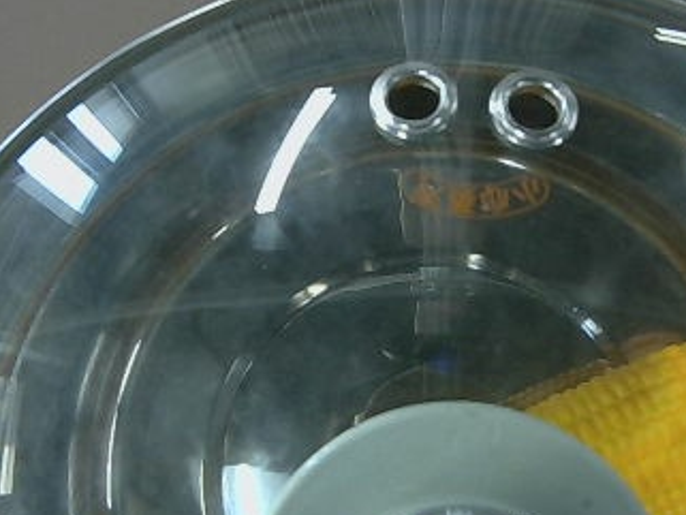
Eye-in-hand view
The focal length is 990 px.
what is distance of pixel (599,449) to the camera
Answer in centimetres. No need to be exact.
Looks like 24 cm.
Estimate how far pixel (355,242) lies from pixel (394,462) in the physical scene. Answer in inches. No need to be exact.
4 in
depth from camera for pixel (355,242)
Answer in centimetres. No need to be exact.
That's 26 cm.
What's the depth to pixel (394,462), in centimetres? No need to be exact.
That's 16 cm.
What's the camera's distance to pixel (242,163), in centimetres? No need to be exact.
That's 24 cm.
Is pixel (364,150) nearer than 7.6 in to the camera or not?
no
